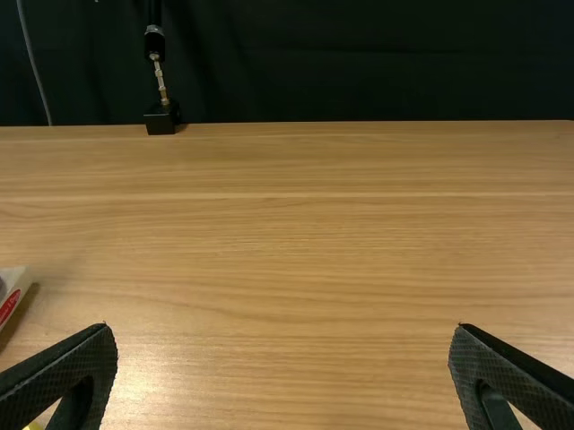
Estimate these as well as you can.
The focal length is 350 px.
Determine whether the small black block is narrower than 2 inches. True or false?
False
distance camera the small black block
22.2 inches
